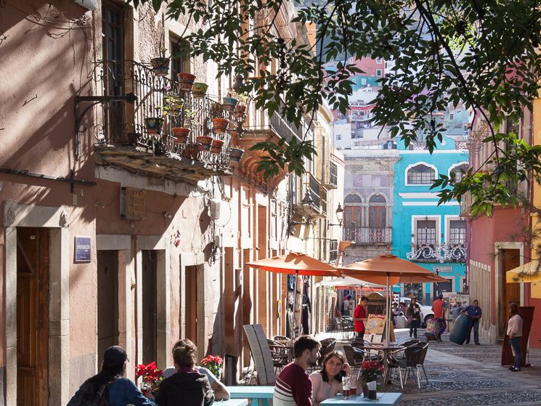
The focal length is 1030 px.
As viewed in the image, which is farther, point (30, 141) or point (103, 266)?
point (103, 266)

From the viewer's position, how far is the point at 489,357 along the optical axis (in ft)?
83.3

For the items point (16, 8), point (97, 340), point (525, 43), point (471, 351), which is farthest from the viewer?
point (471, 351)

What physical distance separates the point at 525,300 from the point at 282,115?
20628 millimetres

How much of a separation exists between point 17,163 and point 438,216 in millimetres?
54900

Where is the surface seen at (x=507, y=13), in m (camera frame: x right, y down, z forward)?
(1.94, -1.55, 8.43)

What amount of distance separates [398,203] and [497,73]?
56.1m

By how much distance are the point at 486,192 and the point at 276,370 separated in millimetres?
10239

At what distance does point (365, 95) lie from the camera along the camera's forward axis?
248 feet

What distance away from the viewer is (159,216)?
1485 cm

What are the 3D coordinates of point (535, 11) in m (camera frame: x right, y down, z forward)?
(2.29, -1.66, 8.88)

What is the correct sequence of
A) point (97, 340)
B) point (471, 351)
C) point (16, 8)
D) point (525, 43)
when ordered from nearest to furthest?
1. point (525, 43)
2. point (16, 8)
3. point (97, 340)
4. point (471, 351)

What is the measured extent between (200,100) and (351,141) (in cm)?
5553

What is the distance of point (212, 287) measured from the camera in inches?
714

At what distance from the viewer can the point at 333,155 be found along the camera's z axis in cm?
5105

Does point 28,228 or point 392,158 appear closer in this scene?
point 28,228

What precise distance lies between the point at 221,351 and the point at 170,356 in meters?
4.04

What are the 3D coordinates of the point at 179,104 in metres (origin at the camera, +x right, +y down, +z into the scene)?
(-1.24, -1.33, 14.29)

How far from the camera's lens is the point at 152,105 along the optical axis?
1364cm

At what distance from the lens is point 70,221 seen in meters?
11.2

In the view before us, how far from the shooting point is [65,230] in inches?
437

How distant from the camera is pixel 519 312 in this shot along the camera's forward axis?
21386 millimetres

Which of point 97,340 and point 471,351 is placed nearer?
point 97,340
